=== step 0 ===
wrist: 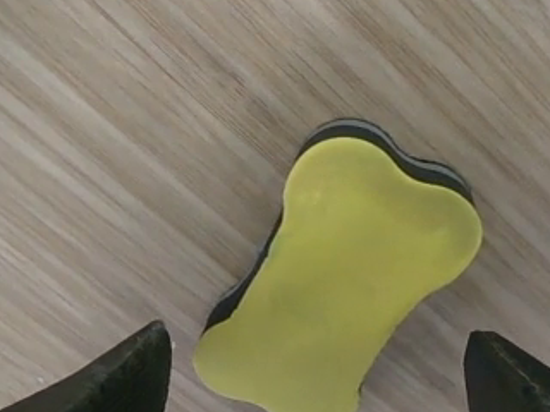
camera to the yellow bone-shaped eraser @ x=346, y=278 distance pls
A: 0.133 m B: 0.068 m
A
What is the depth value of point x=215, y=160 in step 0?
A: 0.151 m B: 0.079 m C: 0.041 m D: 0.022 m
A
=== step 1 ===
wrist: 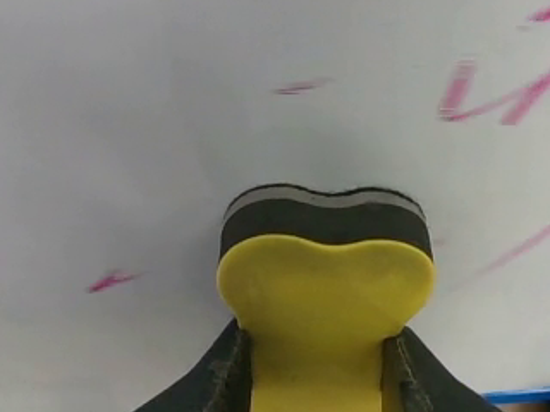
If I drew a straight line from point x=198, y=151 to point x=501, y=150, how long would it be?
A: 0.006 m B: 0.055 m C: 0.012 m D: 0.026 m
B
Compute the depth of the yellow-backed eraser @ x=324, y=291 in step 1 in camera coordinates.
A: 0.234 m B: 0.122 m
B
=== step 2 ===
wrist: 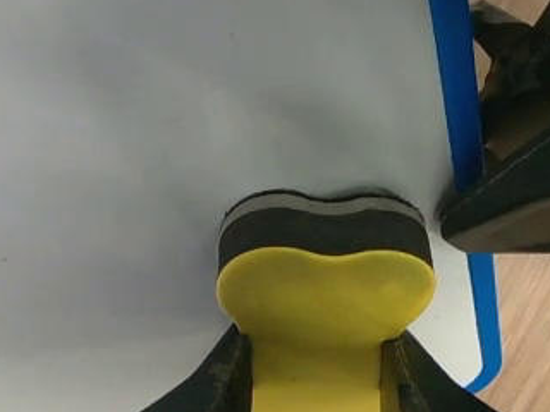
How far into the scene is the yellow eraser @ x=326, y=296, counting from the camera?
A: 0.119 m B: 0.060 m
A
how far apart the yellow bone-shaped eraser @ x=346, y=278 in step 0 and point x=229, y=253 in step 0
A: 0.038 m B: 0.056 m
A
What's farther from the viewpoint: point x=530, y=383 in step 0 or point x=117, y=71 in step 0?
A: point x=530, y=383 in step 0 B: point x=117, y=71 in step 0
B
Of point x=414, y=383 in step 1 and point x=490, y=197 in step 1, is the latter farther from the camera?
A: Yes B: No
A
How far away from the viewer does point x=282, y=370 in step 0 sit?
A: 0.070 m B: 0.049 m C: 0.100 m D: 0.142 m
D
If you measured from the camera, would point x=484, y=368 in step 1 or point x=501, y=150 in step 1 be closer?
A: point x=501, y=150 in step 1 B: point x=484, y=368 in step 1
A
